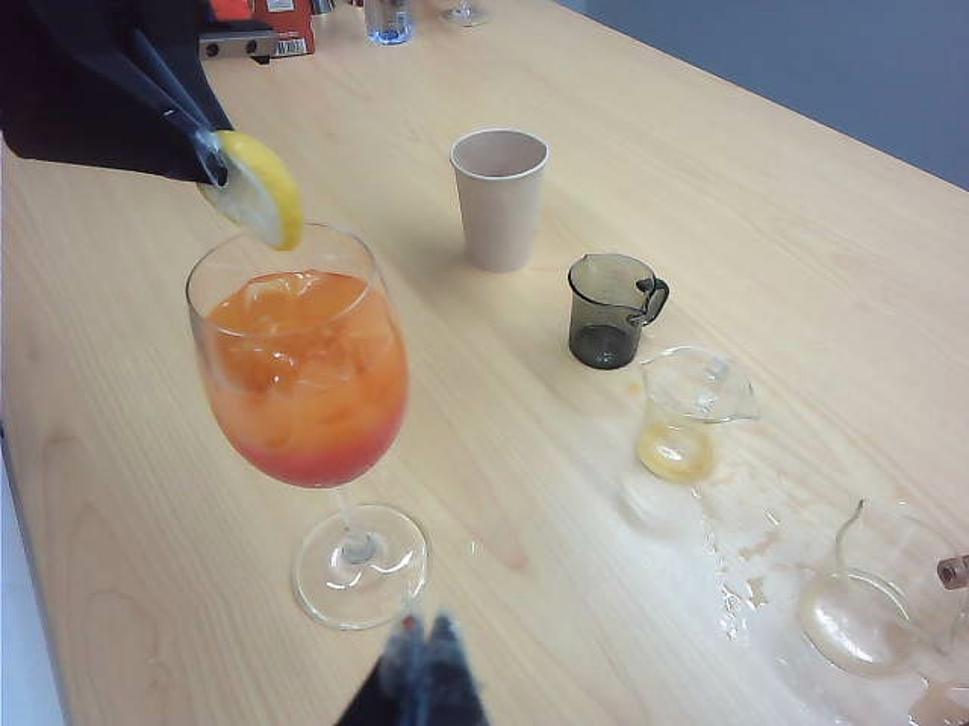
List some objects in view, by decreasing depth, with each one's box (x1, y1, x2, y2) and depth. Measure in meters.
1. paper cup: [451, 129, 550, 272]; 0.558 m
2. small black measuring cup: [568, 254, 669, 369]; 0.481 m
3. small clear glass pitcher: [637, 346, 759, 482]; 0.469 m
4. clear drinking glass: [798, 501, 969, 676]; 0.364 m
5. wine glass: [186, 224, 428, 629]; 0.235 m

